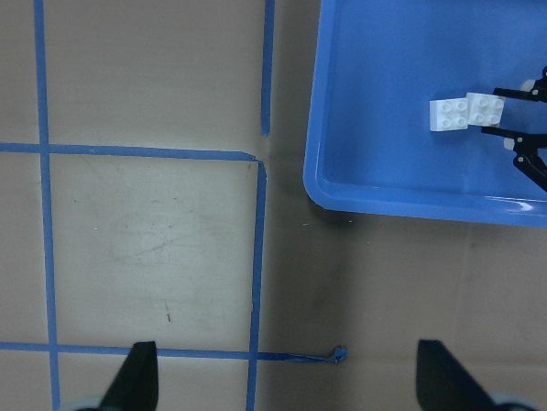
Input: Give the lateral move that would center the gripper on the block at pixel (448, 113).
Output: About 0.186 m right, I think.
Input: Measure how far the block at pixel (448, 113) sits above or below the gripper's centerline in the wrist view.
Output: Move 0.109 m up.
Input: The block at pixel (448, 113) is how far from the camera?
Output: Estimated at 0.437 m.
